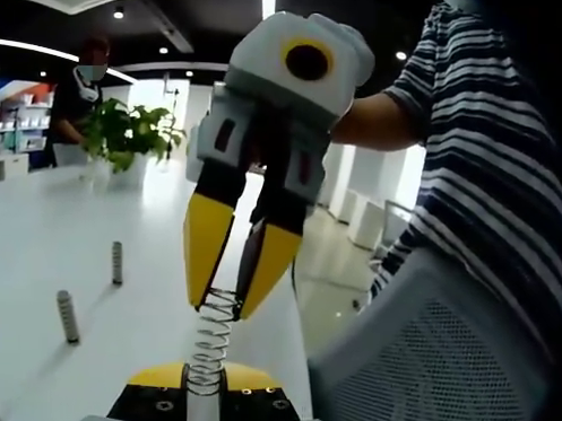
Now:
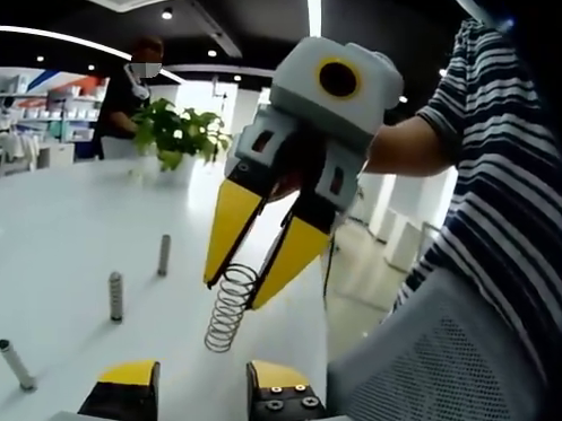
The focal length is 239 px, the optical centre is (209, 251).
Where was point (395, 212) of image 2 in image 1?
[355, 193]
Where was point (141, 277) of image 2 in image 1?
[95, 290]
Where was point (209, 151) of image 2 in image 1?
[162, 149]
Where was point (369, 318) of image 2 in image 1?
[340, 299]
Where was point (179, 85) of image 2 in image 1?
[131, 85]
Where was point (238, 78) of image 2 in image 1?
[189, 74]
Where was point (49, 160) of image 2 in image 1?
[4, 173]
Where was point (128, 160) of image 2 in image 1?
[80, 166]
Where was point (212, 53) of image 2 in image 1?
[163, 50]
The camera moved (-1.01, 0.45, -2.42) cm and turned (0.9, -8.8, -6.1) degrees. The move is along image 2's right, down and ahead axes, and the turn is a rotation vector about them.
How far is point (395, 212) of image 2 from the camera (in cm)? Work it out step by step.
Same point in image 1: (355, 193)
Lens distortion: too large to triangulate
Depth by eye ≈ 358.6 cm
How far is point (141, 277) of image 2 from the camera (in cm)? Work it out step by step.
Same point in image 1: (95, 290)
Lens distortion: too large to triangulate
Depth by eye ≈ 31.8 cm
